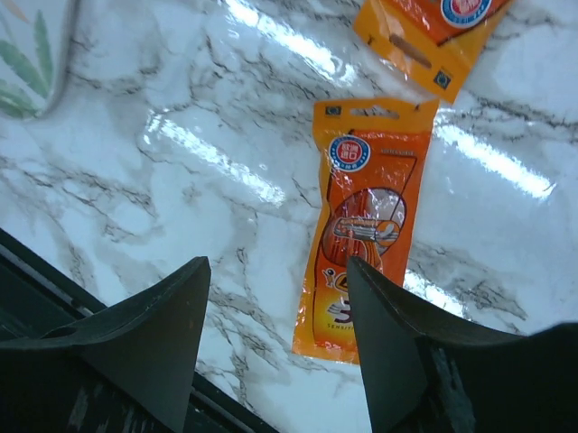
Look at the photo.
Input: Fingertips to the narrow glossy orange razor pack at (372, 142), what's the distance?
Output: 10.9 cm.
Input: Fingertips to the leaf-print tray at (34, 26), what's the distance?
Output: 27.5 cm.
